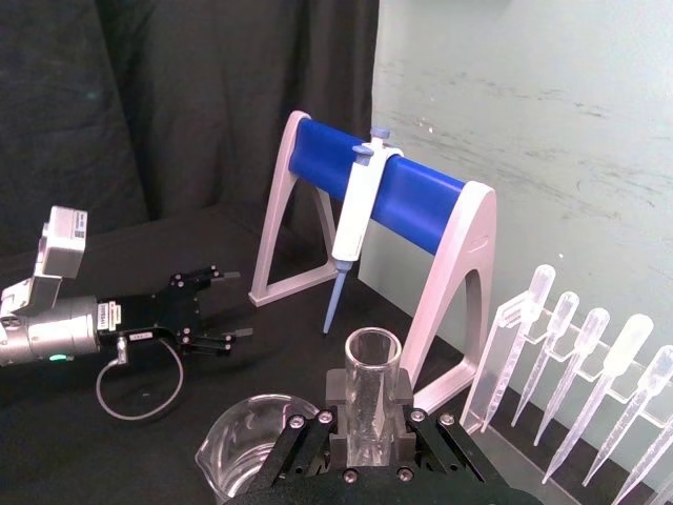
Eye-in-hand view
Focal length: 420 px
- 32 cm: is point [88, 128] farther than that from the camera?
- Yes.
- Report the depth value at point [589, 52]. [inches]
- It's 23.0 in away.
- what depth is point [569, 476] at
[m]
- Roughly 0.419 m from the viewpoint.
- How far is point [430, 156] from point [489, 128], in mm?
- roughly 142 mm
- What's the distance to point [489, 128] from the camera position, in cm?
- It's about 73.8 cm away.
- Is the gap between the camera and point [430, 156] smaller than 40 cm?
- No.
